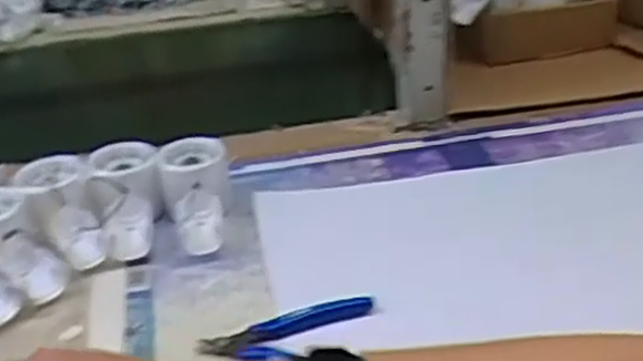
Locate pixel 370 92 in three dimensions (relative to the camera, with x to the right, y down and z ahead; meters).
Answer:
(0.067, -0.120, 1.038)

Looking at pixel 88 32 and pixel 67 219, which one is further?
pixel 88 32

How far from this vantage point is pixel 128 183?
2.105 feet

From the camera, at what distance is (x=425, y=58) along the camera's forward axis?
30.99 inches

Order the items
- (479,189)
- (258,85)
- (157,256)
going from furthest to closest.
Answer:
(258,85) > (479,189) > (157,256)

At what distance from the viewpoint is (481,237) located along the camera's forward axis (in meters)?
0.716

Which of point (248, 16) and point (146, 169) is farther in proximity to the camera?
point (248, 16)

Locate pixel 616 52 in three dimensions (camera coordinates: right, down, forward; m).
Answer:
(0.387, -0.168, 0.996)

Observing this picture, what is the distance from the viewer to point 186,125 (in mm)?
1101

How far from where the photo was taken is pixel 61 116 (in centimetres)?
108.3

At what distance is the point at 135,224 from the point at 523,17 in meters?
0.548

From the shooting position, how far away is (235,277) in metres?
0.604

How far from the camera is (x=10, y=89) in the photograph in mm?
1061

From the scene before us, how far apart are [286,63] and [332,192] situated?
0.339m

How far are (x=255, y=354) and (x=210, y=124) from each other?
2.076ft

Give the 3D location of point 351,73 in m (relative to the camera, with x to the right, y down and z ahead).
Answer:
(0.040, -0.140, 1.002)

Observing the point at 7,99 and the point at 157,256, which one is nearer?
the point at 157,256

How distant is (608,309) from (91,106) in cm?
71.6

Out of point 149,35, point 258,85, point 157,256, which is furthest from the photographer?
point 149,35

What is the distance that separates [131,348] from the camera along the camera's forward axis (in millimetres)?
539

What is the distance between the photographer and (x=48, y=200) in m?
0.625

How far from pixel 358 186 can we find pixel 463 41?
31.6 cm

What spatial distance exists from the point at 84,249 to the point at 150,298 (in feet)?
0.248
